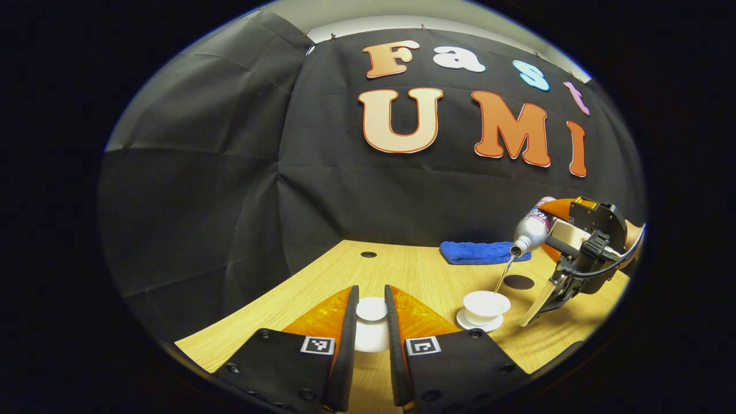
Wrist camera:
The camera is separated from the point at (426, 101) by 0.56 m.
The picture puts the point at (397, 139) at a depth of 0.63 m.
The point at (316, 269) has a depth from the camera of 0.50 m.
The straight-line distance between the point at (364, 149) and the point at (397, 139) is 0.13 m.
